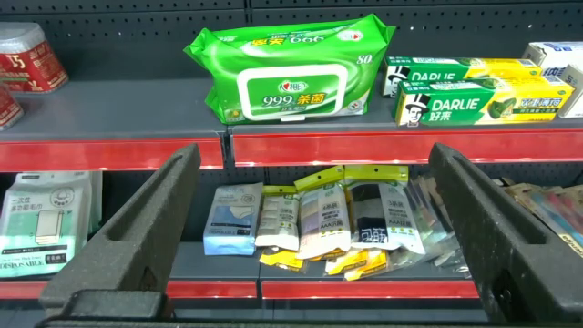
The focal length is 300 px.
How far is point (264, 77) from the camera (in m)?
0.295
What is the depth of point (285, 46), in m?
0.288
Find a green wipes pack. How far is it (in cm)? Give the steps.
Pixel: (294, 71)
Edge pixels: (288, 25), (296, 120)
Size in the image = sqrt((296 - 288)^2 + (120 - 25)^2) = 95 px
Physical size: about 10.1 cm
Depth = focal length * physical size / size in the image = 300 * 10.1 / 95 = 31.9 cm
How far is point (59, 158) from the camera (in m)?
0.376
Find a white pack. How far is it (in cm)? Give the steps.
Pixel: (278, 219)
Edge pixels: (260, 218), (297, 218)
Size in the image = 297 - 260 = 37 px
Physical size: about 9.0 cm
Depth = focal length * physical size / size in the image = 300 * 9.0 / 37 = 73.0 cm
